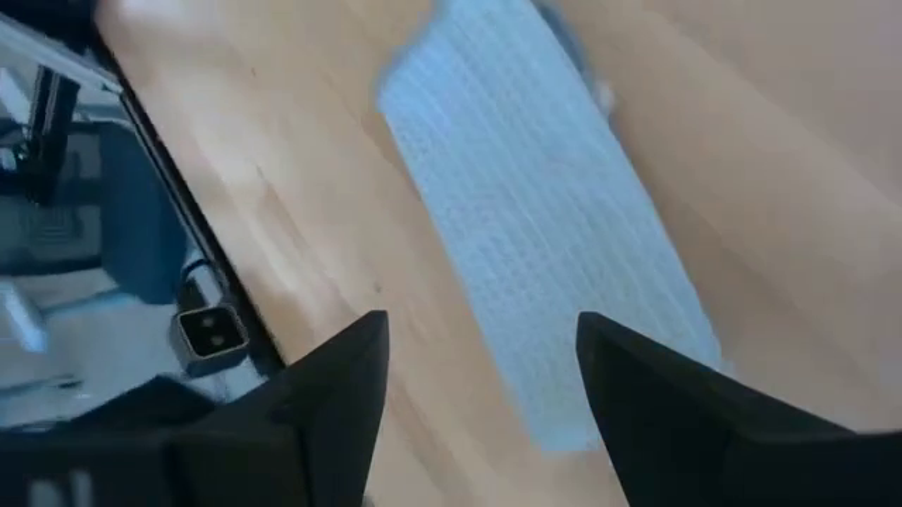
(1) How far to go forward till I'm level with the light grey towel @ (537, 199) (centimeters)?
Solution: 9.8 centimeters
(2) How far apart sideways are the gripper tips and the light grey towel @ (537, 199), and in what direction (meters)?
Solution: Right: 0.028 meters
